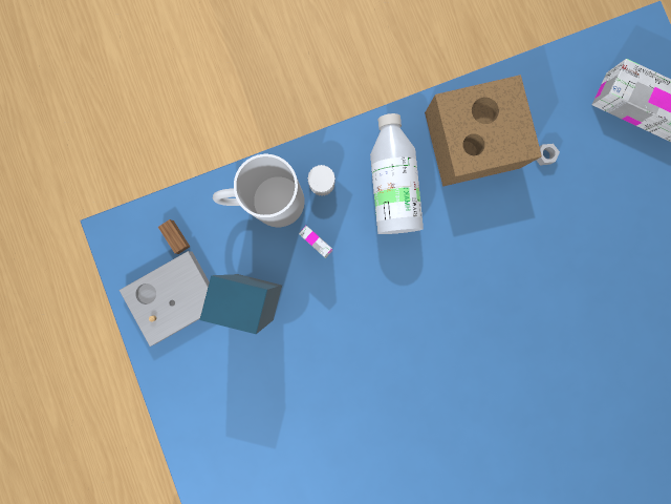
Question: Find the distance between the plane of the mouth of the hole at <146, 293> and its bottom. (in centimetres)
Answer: about 0.7 cm

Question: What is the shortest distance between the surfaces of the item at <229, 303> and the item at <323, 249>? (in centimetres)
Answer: about 6.8 cm

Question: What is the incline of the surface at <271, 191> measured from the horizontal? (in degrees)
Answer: about 0 degrees

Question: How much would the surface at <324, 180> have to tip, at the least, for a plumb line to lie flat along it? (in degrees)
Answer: about 90 degrees

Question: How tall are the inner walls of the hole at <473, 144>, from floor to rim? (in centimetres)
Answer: about 3.1 cm

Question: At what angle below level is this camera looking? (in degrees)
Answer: about 88 degrees

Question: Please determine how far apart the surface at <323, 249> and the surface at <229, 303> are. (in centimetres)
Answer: about 13.6 cm

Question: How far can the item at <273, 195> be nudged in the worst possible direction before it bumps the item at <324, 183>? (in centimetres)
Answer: about 1.1 cm

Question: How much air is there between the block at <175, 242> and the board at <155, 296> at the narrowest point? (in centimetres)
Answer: about 0.6 cm

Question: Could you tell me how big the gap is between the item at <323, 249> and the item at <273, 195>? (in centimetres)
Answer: about 2.2 cm

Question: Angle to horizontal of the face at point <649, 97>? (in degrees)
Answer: about 0 degrees

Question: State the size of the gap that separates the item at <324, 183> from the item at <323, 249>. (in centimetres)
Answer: about 5.0 cm

